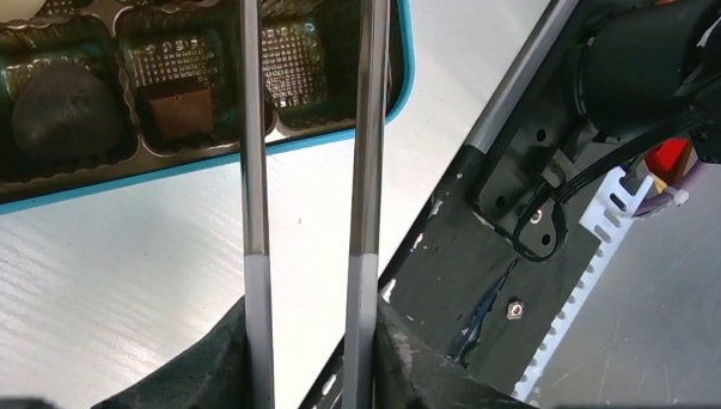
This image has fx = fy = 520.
In this picture, how far from the camera is the point at (506,307)?
[1] 92 centimeters
[2] 52 centimeters
[3] 16 centimeters
[4] 29 centimeters
4
delta depth the point at (120,158) vs the point at (364,339)?
4 centimeters
Please tell me the depth of the teal box at pixel (43,193) as seen from the camera.
[1] 26 centimeters
[2] 48 centimeters
[3] 14 centimeters
[4] 91 centimeters
3
Can you tell how far the point at (61,104) is from the camera?
[1] 26 centimeters
[2] 16 centimeters
[3] 70 centimeters
[4] 43 centimeters
2
The point at (261,304) is how far from the camera?
[1] 11 centimeters
[2] 41 centimeters
[3] 21 centimeters
1
If I'm looking through this camera, how far away is the point at (7,85)?
[1] 3 centimeters
[2] 7 centimeters
[3] 16 centimeters
3
